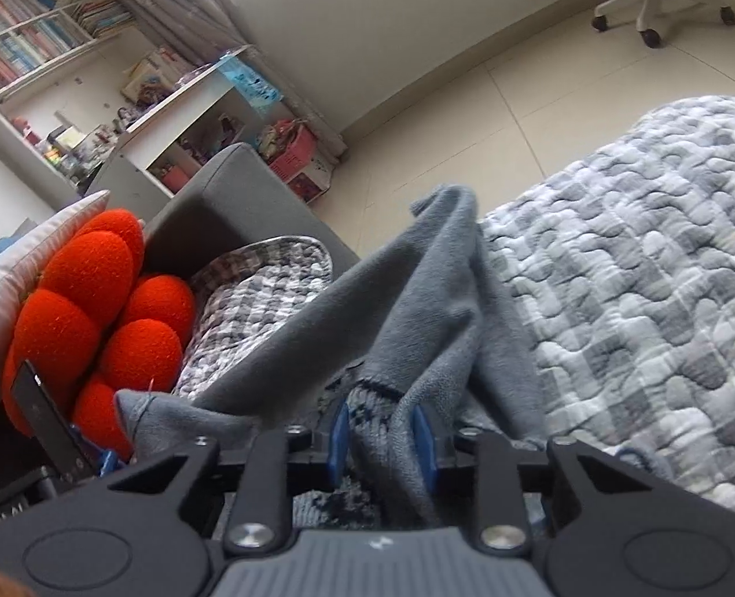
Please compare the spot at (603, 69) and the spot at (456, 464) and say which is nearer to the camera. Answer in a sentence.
The spot at (456, 464) sits closer.
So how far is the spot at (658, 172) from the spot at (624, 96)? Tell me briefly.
Straight line: 0.974 metres.
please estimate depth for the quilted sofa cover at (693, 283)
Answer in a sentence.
Its depth is about 0.148 metres.
